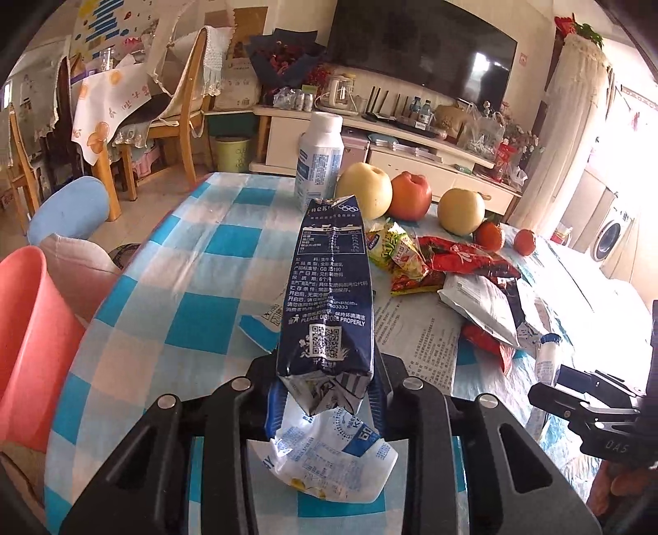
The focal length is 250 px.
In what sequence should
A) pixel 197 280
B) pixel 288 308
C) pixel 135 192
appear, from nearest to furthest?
pixel 288 308, pixel 197 280, pixel 135 192

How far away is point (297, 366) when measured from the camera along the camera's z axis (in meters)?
0.077

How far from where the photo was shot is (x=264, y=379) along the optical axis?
7.9 centimetres

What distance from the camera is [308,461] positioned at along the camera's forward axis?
11.4 centimetres

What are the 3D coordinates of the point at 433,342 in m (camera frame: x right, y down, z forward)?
(0.083, 0.057, 0.188)

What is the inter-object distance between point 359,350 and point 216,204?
0.319 meters

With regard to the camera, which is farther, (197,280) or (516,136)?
(516,136)

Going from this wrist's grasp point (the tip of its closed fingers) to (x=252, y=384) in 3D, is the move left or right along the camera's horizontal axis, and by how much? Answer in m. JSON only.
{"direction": "left", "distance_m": 0.026}

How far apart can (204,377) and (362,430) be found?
0.114m

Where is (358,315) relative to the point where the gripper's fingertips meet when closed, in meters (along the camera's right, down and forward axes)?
(0.010, -0.020, -0.043)

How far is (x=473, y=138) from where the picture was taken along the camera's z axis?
1218 mm

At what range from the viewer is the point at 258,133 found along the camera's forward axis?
1220 mm

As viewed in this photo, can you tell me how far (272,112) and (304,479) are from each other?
4.506 ft

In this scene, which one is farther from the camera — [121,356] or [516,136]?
[516,136]

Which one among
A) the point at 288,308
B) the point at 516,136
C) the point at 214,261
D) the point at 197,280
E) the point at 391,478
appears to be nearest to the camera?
the point at 288,308

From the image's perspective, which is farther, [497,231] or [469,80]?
[469,80]

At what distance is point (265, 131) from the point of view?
117.5cm

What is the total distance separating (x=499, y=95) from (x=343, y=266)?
196.9 centimetres

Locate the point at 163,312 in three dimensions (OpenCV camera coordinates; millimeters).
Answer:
(-146, 35, 183)

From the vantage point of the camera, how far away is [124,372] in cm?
13.4

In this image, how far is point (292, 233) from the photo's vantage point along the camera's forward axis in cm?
29.9

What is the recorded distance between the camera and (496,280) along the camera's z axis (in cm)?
26.5

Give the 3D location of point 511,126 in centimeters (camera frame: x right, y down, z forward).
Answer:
(131.9, -106.6, 125.6)

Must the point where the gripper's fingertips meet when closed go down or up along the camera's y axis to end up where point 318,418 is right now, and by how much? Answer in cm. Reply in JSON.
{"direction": "down", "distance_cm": 5.3}

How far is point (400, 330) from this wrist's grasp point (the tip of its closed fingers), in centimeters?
9.0

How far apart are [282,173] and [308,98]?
0.449 meters

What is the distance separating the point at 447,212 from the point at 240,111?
4.131 feet
